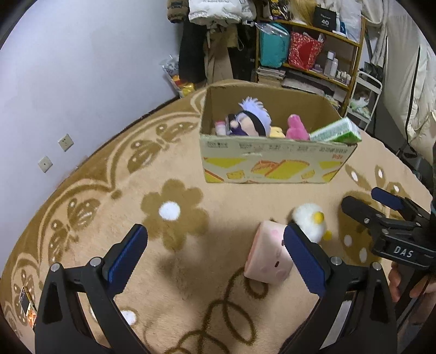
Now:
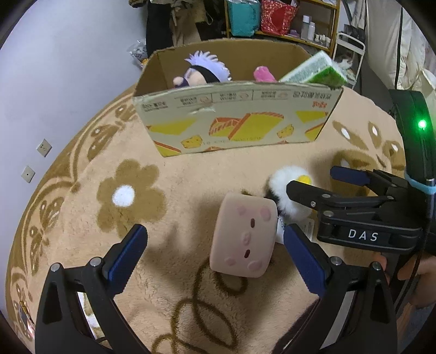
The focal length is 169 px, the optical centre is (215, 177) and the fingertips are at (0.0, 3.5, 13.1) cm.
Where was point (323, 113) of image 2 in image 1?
[339, 162]
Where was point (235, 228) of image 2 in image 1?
[270, 246]
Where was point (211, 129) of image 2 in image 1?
[254, 167]
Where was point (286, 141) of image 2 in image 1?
[307, 181]
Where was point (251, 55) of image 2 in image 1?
[287, 102]
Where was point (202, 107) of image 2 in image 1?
[253, 151]
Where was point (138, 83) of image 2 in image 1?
[201, 119]
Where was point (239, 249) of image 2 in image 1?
[272, 260]
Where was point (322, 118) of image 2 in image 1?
[337, 166]
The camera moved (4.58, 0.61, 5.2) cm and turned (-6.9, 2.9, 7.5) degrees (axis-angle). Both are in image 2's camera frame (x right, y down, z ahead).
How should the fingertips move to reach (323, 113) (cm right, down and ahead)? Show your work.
Match in image 1: (339, 162)
Lens distortion: too large to triangulate
Estimated depth ≈ 17.8 cm
Right of the camera ≈ 14.3 cm
Down from the camera ≈ -8.6 cm
Offset = (right, down, depth) - fingertips = (14.3, -8.6, 17.8) - (0.0, 3.5, 13.1) = (14.3, -12.1, 4.7) cm
Is that point where the fingertips would close? no
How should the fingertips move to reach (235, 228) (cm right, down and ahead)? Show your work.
Match in image 1: (270, 246)
Lens distortion: too large to triangulate
Estimated depth ≈ 13.1 cm
Right of the camera ≈ 1.6 cm
Down from the camera ≈ 4.1 cm
Offset = (right, down, depth) - fingertips = (1.6, 4.1, 13.1) - (0.0, 3.5, 13.1) = (1.6, 0.6, 0.0) cm
Is that point where the fingertips would close? yes
